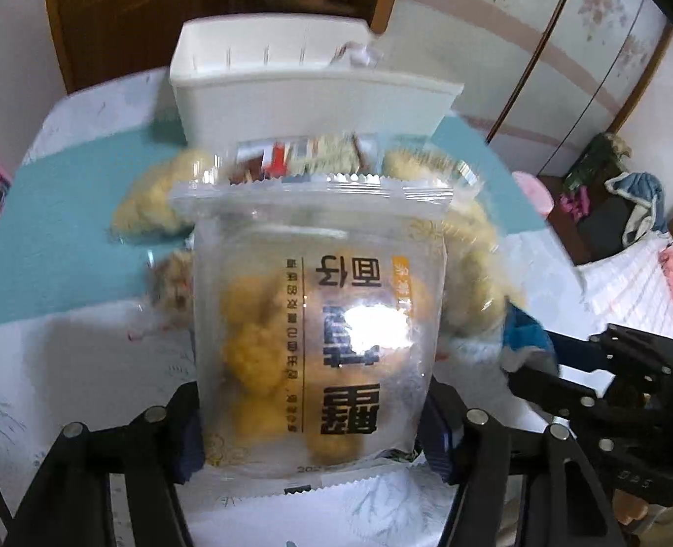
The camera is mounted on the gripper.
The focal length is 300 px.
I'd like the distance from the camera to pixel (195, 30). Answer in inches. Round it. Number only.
11
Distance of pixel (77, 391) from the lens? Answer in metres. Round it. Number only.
0.14
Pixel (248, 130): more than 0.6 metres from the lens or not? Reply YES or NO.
NO.
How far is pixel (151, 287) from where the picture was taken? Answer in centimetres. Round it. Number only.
19
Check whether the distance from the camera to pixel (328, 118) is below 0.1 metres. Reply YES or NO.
NO.
